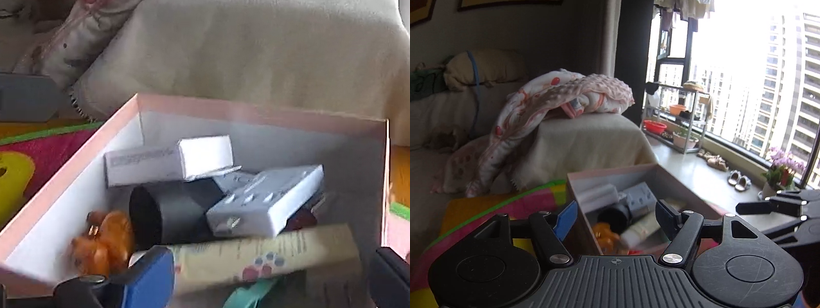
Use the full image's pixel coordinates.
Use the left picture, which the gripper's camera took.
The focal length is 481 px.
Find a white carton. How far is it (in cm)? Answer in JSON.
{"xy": [170, 159], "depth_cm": 30.7}
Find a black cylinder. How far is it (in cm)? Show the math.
Pixel: (167, 213)
Edge pixels: (130, 219), (211, 208)
Apparent size = sqrt((211 - 130)**2 + (219 - 208)**2) = 82 px
Physical size ~ 5.2 cm
Depth = focal length * physical size / apparent size = 481 * 5.2 / 82 = 30.5 cm
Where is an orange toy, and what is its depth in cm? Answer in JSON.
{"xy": [103, 249], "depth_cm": 27.8}
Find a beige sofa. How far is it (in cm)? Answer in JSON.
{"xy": [276, 43], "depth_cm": 41.8}
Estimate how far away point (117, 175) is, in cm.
31.9
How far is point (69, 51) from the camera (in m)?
0.512
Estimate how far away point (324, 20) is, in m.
0.401
